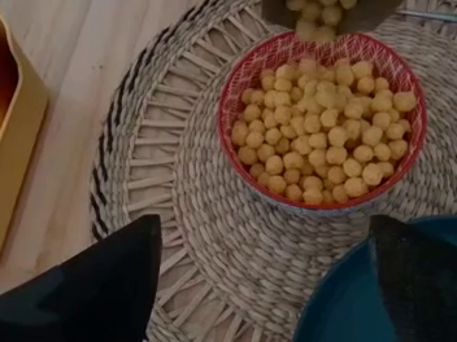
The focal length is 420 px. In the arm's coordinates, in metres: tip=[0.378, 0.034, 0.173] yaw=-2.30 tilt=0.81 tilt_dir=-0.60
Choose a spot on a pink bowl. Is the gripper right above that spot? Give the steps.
Pink bowl: pixel (320, 119)
Where the gripper would land: (291, 314)
Offset right in the image ≈ 0.023 m
Offset up in the image ≈ 0.097 m
Image right, in the arm's axes = (cos(yaw), sin(yaw)) = (cos(-2.30), sin(-2.30)) = (-0.666, -0.746)
Image up, in the arm's axes = (-sin(yaw), cos(yaw)) = (0.746, -0.666)
Move = offset right × image right + offset up × image up = 0.023 × (-0.666, -0.746) + 0.097 × (0.746, -0.666) = (0.057, -0.082) m
Goal = tip + move = (0.378, 0.034) + (0.057, -0.082) = (0.435, -0.048) m
Length of the move = √(0.057² + (-0.082)²) = 0.100 m
Lined up (within 0.02 m)? 0.100 ≥ 0.02, so no
